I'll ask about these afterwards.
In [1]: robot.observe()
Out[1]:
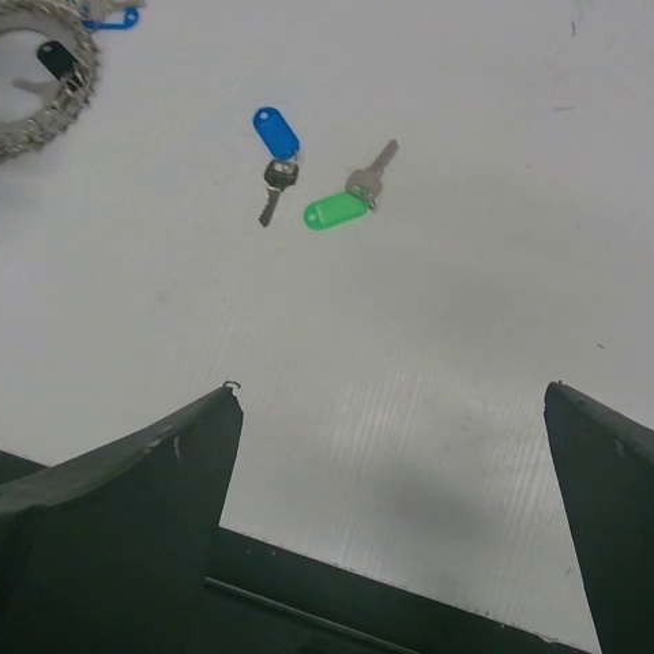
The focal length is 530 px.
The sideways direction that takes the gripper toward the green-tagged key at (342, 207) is left.
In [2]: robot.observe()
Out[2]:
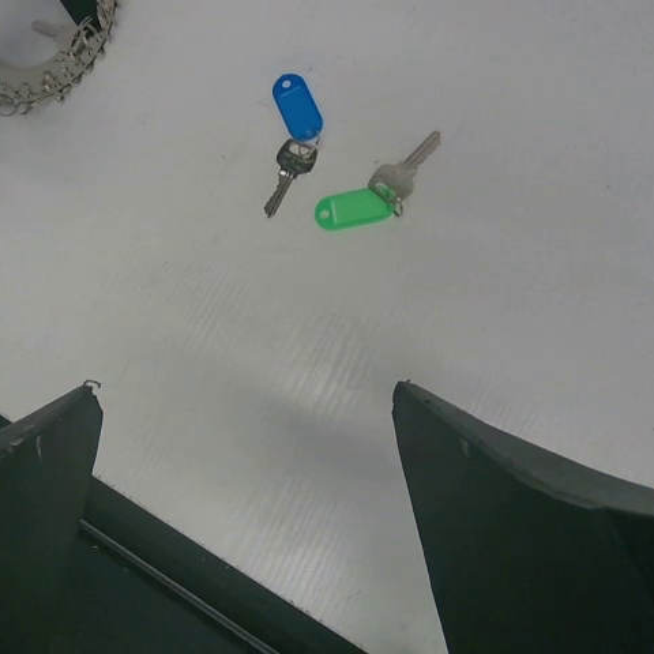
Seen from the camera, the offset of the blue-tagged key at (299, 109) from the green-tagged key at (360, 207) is 3.6cm to the left, 6.6cm up and 1.5cm forward.
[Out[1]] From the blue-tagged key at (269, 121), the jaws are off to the right as seen in the photo.
